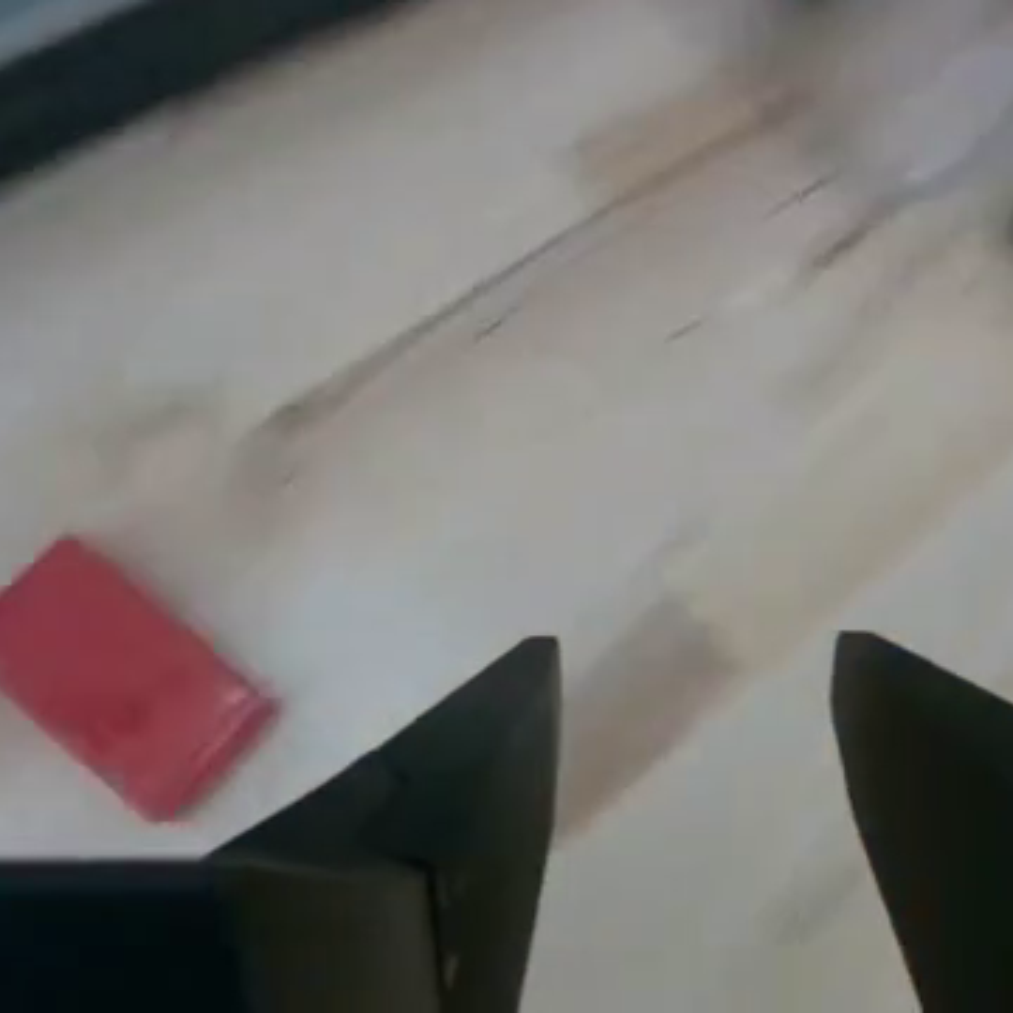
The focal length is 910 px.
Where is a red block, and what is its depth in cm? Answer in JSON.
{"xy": [71, 642], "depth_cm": 20.7}
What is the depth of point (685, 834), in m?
0.230
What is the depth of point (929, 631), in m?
0.256
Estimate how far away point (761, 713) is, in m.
0.242
